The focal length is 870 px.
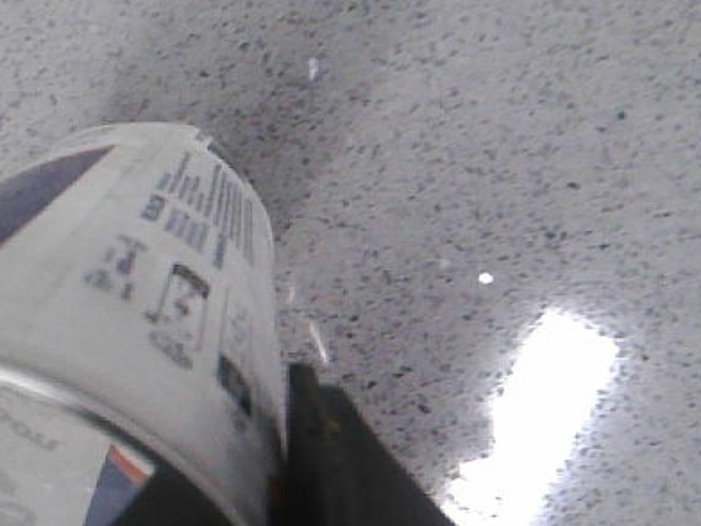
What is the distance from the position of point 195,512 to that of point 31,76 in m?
0.248

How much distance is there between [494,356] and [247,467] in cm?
19.1

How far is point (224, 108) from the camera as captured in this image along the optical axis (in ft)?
0.962

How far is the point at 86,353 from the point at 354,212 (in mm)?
201

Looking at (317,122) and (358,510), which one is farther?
(317,122)

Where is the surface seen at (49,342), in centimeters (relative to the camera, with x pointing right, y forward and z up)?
(-3.1, 8.8, -0.8)

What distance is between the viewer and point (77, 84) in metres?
0.296

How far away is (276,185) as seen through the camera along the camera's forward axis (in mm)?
290

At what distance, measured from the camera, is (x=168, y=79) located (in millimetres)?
295

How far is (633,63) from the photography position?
29.0cm

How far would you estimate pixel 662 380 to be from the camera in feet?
0.917

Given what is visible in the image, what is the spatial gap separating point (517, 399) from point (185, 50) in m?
0.159

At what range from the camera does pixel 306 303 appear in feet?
0.937

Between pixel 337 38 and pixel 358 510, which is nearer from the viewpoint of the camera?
pixel 358 510

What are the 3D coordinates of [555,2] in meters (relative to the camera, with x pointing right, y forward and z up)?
(0.066, 0.293, 0.085)

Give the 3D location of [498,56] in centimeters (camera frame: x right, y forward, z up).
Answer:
(4.8, 29.1, 6.7)

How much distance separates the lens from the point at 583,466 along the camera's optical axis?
278 millimetres

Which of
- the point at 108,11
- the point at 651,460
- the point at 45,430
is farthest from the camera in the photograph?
the point at 108,11

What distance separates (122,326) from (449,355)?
7.56 inches

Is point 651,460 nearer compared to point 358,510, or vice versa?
point 358,510

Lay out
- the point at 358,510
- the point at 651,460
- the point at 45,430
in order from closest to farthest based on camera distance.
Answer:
the point at 358,510, the point at 45,430, the point at 651,460

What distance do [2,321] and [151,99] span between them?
218mm

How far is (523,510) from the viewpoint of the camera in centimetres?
27.7
